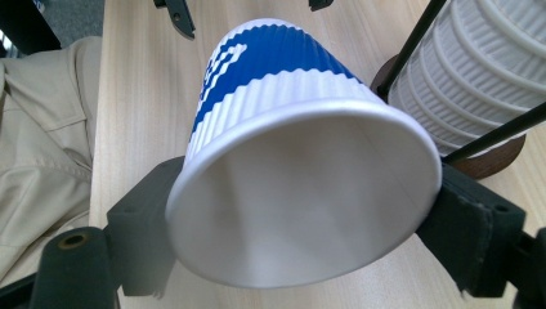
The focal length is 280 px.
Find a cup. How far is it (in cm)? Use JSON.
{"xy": [305, 188], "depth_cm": 9.4}
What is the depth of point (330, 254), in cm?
9.2
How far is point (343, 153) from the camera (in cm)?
8.7
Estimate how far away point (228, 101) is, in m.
0.062
